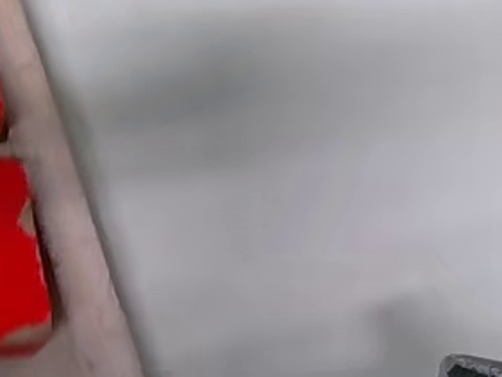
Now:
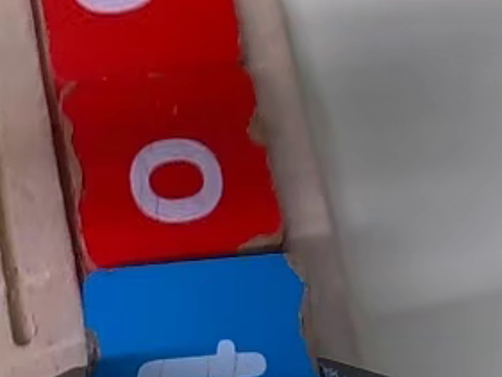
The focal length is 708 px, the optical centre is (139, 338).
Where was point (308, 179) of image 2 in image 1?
[74, 204]
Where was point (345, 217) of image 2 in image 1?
[119, 237]
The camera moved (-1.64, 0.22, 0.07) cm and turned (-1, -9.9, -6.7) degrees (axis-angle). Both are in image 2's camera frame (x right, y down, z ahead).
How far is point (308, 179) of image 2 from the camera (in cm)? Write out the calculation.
Match in image 1: (74, 204)
Lens distortion: small
Corrected for the turn = (74, 204) rotated by (1, 9.9, 6.7) degrees = (213, 191)
Shift in x = 213 - 308 = -95 px
Pixels from centre = 213 - 139 = 74 px
Depth = (focal length * move right - pixels from centre * move ahead) / shift = (708 * (-1.64) - 74 * 0.07) / (-95) = (-1161.12 - 5.18) / (-95) = -1166.3 / (-95) = 12.3 cm
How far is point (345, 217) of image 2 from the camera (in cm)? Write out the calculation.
Match in image 1: (119, 237)
Lens distortion: small
Corrected for the turn = (119, 237) rotated by (1, 9.9, 6.7) degrees = (255, 229)
Shift in x = 255 - 345 = -90 px
Pixels from centre = 255 - 139 = 116 px
Depth = (focal length * move right - pixels from centre * move ahead) / shift = (708 * (-1.64) - 116 * 0.07) / (-90) = (-1161.12 - 8.12) / (-90) = -1169.24 / (-90) = 13.0 cm
